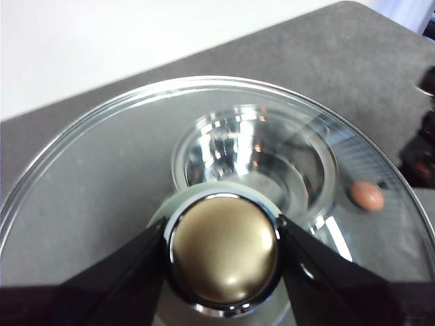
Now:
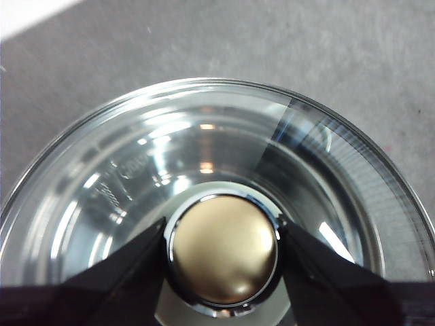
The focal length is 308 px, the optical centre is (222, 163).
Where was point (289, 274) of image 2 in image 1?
on the gripper
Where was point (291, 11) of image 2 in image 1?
[333, 74]
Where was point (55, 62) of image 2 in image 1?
hidden
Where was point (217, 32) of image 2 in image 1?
[280, 80]
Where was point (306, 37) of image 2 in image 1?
[341, 91]
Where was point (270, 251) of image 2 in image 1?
moved
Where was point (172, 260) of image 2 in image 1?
moved
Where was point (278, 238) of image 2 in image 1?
moved
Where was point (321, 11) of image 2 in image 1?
[355, 76]
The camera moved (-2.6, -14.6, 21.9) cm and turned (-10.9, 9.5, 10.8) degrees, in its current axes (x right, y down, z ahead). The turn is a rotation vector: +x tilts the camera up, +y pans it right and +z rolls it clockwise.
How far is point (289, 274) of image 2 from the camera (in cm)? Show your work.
In image 1: it moves with the camera, so can't triangulate
Depth ≈ 10.7 cm
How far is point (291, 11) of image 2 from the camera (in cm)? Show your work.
In image 1: (333, 74)
Lens distortion: small
With the camera's turn undone = (333, 74) rotated by (10.9, -9.5, -10.8) degrees = (260, -4)
Parallax in x = 260 - 291 = -31 px
Pixels from centre = 260 - 222 = 38 px
Depth = (focal length * move right - pixels from centre * move ahead) / parallax = (308 * (-2.6) - 38 * 21.9) / (-31) = (-800.8 - 832.2) / (-31) = -1633 / (-31) = 52.7 cm
